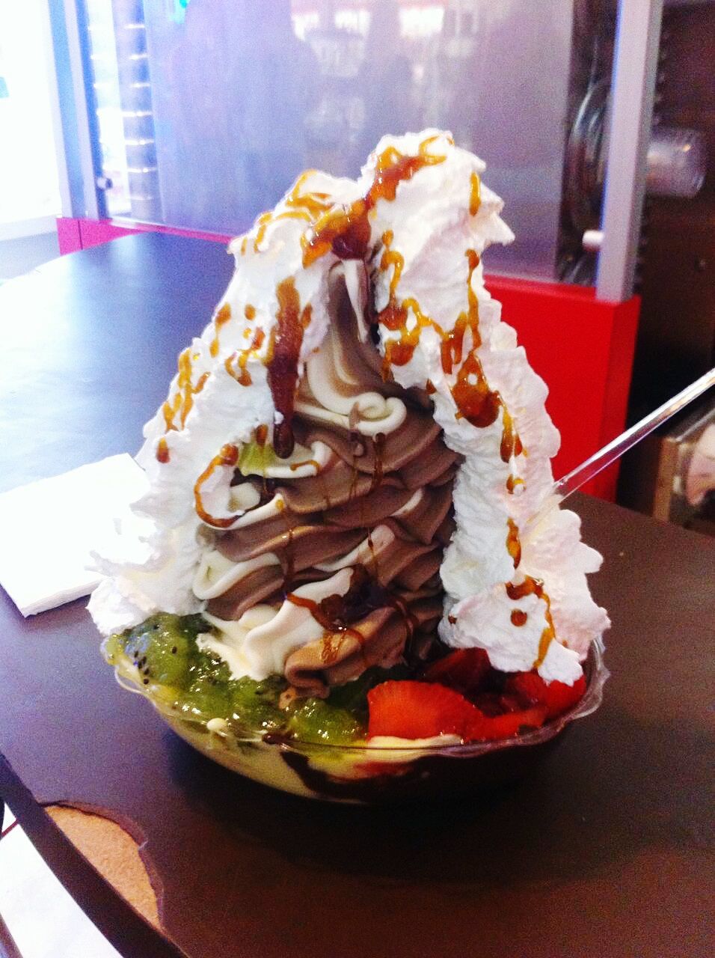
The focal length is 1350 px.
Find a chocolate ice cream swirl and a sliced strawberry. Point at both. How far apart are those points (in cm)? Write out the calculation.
Chocolate ice cream swirl: pixel (341, 522), depth ≈ 45.3 cm
Sliced strawberry: pixel (417, 710), depth ≈ 42.9 cm
Offset across the image ≈ 6.4 cm
Depth offset = 45.3 - 42.9 = 2.4 cm
Total distance = √(offset across the image² + depth offset²) = √(6.4² + 2.4²) = 6.8 cm
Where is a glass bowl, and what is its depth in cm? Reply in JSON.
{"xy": [382, 757], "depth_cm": 41.2}
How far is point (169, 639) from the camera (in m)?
0.455
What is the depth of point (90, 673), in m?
0.520
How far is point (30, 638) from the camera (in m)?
0.544
